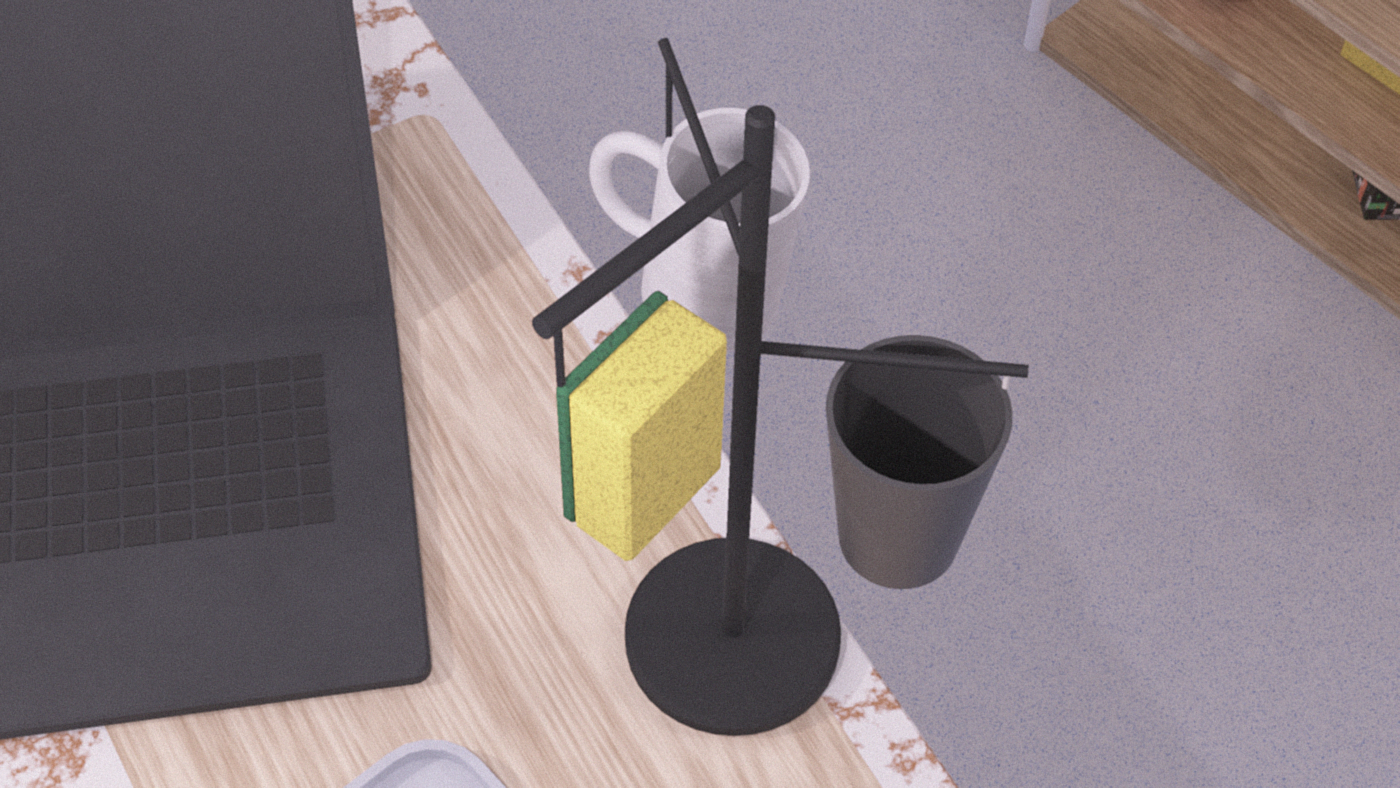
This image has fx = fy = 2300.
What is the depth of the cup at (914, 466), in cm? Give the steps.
Physical size ≈ 10.1 cm
Opposite edges: (903, 588), (923, 369)
Size in pixels = sqrt((923 - 903)^2 + (588 - 369)^2) = 220 px
Depth = focal length * physical size / size in pixels = 2300 * 10.1 / 220 = 105.6 cm
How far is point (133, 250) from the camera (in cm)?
127.5
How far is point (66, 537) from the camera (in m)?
1.226
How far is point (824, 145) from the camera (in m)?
2.315
